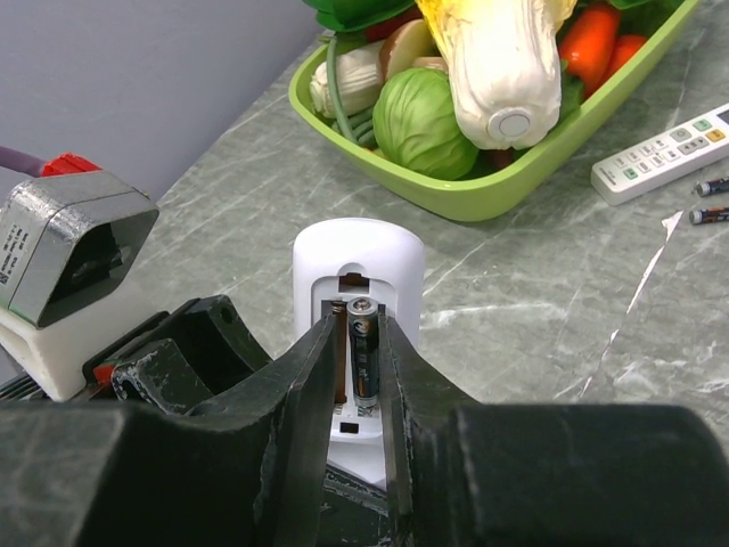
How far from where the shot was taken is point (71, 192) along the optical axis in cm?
13.0

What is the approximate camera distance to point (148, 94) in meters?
0.531

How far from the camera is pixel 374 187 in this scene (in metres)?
0.454

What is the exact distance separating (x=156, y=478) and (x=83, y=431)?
0.013 m

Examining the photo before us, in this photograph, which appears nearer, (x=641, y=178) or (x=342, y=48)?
(x=641, y=178)

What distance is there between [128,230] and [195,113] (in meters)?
0.504

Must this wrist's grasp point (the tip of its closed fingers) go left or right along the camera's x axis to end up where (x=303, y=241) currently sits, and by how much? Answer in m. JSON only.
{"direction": "left", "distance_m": 0.018}

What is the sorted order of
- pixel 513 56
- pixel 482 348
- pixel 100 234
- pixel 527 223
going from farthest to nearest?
pixel 527 223 > pixel 482 348 > pixel 513 56 > pixel 100 234

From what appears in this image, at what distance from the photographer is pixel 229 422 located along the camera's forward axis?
6.3 cm

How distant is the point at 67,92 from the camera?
47.1 centimetres

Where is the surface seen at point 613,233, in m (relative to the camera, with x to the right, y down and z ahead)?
(0.190, -0.030, 0.352)

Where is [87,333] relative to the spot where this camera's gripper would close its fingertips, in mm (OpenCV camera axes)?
(-91, 2, 0)

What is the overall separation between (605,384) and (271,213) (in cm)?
34.9

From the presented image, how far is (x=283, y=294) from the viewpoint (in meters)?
0.420

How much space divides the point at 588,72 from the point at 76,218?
374 mm

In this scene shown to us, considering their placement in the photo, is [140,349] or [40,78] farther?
[40,78]

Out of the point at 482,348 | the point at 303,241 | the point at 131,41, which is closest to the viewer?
the point at 303,241

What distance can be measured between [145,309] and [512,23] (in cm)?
28.3

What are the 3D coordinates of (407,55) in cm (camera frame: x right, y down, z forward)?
(3.1, -19.4, 40.1)

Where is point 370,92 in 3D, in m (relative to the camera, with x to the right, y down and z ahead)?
(-0.002, -0.181, 0.455)

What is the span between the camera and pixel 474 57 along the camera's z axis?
0.299m

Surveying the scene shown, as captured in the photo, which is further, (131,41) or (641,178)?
(131,41)

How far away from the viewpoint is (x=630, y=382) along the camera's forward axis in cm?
29.5

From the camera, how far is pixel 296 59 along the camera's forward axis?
62.4 cm

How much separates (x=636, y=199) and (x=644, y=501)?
1.286 ft

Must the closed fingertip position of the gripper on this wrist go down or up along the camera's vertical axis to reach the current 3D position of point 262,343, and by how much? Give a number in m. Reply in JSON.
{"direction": "down", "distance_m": 0.046}

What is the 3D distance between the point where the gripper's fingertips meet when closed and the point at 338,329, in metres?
0.008
